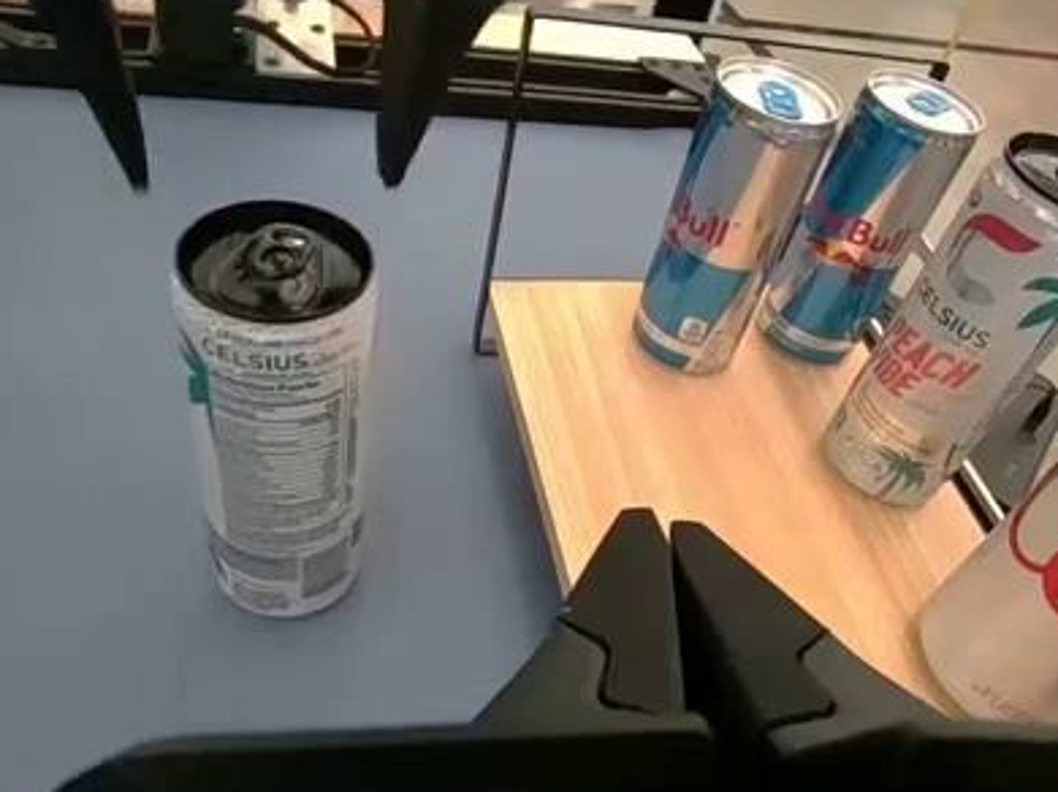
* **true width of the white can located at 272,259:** 49 mm
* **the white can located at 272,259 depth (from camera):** 244 mm
